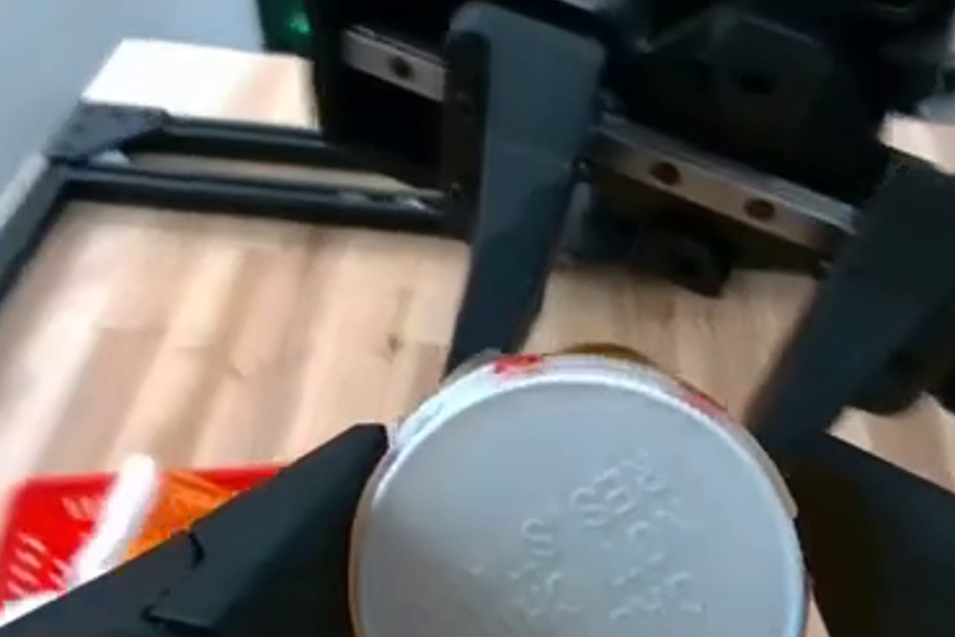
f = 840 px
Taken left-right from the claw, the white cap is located 0.5 centimetres left.
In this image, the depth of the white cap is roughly 8.0 centimetres.
